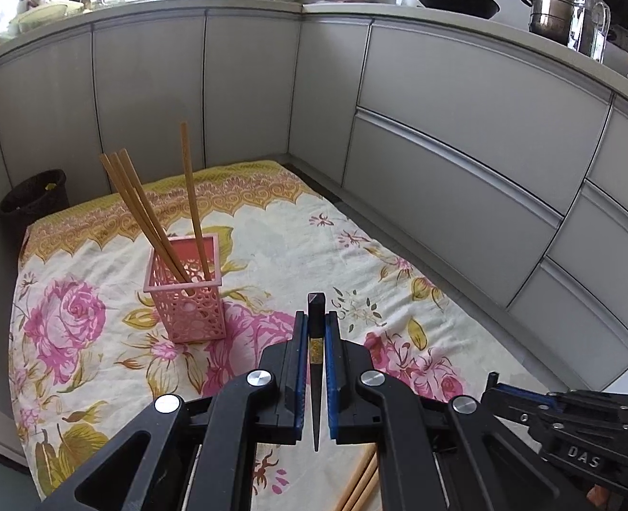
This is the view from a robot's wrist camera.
What distance separates point x=337, y=28 from the camera? In centimetres, please. -> The camera depth at point x=337, y=28 is 81.5 cm.
How far do you reckon point x=411, y=407 is from point x=101, y=230? In centimetres, please. -> The 3D distance between point x=411, y=407 and point x=101, y=230 comes to 53.3 cm.
Need depth of point x=101, y=230 from the camera. In centimetres, please. -> The distance from the camera to point x=101, y=230 is 41.6 cm.
What depth would a depth sensor at the camera report for point x=318, y=68? In centimetres, please. -> Point x=318, y=68 appears at a camera distance of 97.0 cm.
